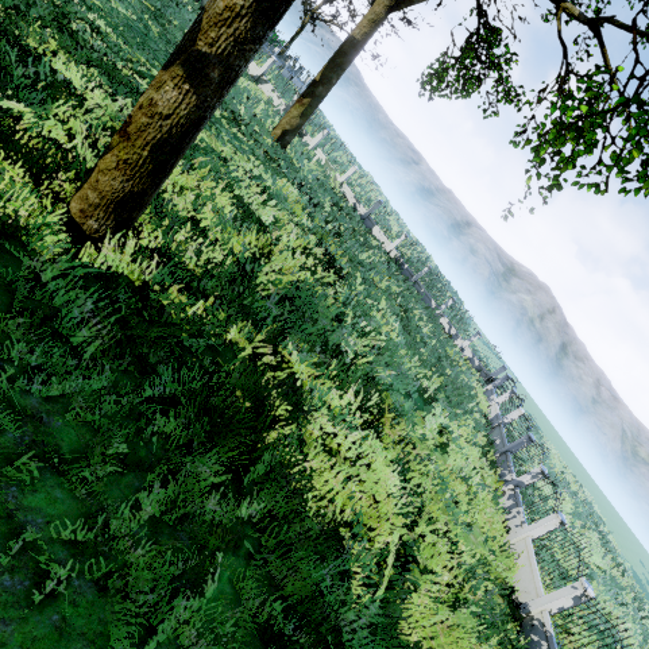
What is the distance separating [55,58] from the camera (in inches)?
431

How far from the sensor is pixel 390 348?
54.6ft

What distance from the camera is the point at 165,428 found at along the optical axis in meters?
6.45

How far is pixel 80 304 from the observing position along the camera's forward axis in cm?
649

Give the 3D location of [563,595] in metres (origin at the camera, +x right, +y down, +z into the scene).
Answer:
(6.66, 7.56, 11.32)

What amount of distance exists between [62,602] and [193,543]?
1.64m

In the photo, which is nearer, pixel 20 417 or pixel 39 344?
pixel 20 417

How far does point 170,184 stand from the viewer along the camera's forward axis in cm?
1138

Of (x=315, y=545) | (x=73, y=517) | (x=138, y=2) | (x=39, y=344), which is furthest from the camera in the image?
(x=138, y=2)

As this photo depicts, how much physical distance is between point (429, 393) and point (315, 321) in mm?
7802

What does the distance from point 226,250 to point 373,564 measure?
819 cm

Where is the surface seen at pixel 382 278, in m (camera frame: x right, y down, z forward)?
(3.32, -2.53, 24.15)

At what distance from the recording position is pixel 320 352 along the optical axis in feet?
39.2

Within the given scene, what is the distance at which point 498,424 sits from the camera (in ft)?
77.8

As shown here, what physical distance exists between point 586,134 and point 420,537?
1016 cm

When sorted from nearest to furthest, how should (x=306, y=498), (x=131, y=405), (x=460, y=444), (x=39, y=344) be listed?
(x=39, y=344) → (x=131, y=405) → (x=306, y=498) → (x=460, y=444)

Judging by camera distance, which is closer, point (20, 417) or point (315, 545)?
point (20, 417)

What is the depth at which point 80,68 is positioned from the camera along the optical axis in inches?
422

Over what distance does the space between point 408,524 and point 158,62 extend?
18.7m

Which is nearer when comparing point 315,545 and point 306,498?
point 315,545

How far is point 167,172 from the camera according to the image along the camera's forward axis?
24.1 feet

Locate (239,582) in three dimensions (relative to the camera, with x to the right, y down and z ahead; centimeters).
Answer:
(-114, 350, 580)

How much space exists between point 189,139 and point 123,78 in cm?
818
